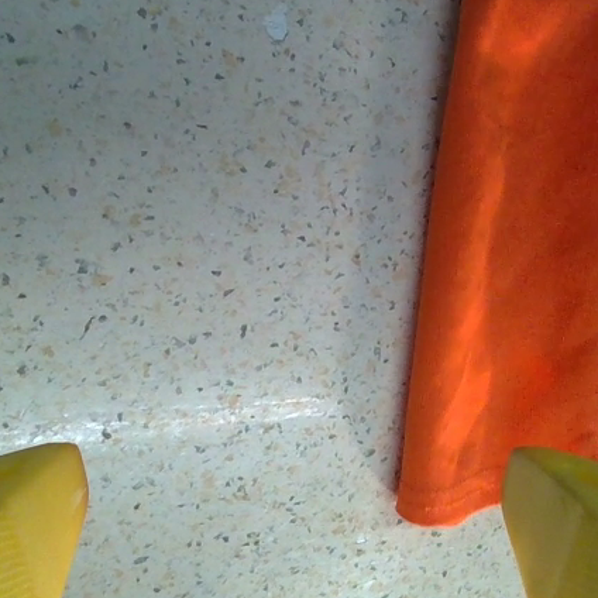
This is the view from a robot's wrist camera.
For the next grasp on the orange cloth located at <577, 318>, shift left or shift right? right
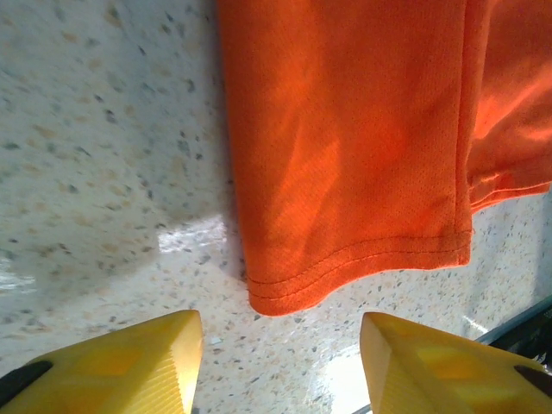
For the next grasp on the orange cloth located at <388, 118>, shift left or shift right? right
